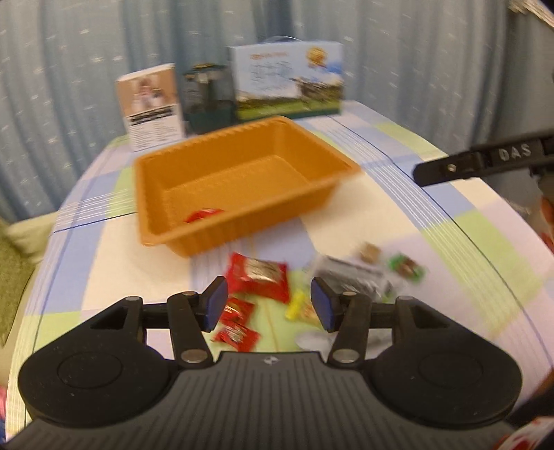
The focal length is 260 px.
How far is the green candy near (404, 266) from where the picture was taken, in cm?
around 25.1 centimeters
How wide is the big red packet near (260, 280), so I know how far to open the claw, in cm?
around 3.5 centimeters
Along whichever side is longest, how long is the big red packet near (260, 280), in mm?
around 61 millimeters
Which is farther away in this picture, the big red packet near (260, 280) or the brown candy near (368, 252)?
the brown candy
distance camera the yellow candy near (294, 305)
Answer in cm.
around 23.2 centimeters
